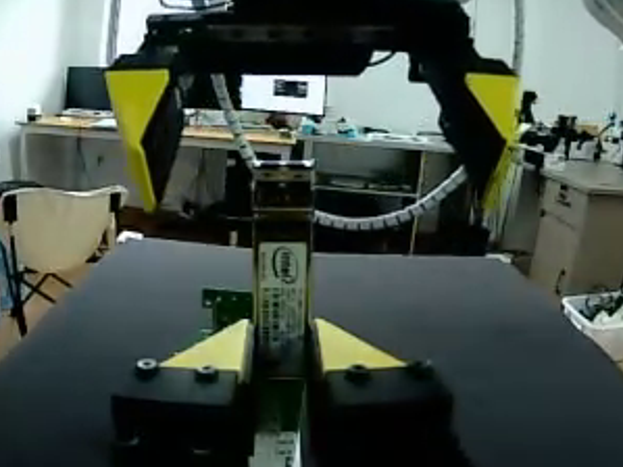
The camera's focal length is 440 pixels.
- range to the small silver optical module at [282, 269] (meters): 0.1
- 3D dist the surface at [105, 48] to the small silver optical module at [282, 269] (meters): 3.4
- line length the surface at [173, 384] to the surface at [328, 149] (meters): 2.9
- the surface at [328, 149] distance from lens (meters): 2.9
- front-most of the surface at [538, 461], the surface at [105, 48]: surface at [538, 461]
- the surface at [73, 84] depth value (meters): 2.8
